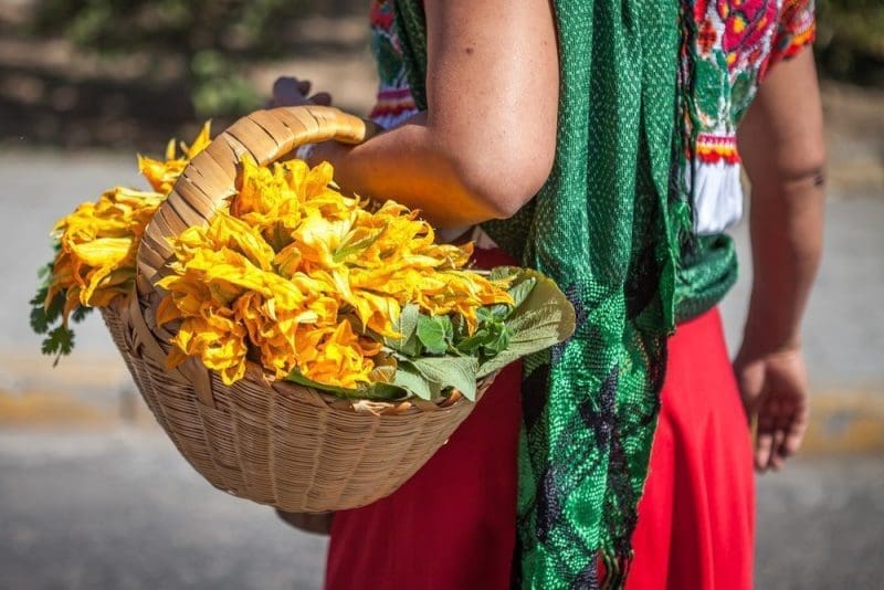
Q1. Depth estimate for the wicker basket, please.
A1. 1.83 m

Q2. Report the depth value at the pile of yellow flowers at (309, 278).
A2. 1.78 m

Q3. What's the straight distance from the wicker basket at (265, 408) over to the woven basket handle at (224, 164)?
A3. 0.26 m

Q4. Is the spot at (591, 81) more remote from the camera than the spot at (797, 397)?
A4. nope

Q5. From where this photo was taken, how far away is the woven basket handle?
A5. 1.86 m

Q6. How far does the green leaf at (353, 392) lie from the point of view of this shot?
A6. 1.81 m

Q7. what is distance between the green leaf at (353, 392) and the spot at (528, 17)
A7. 0.43 m

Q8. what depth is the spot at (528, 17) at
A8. 1.85 m

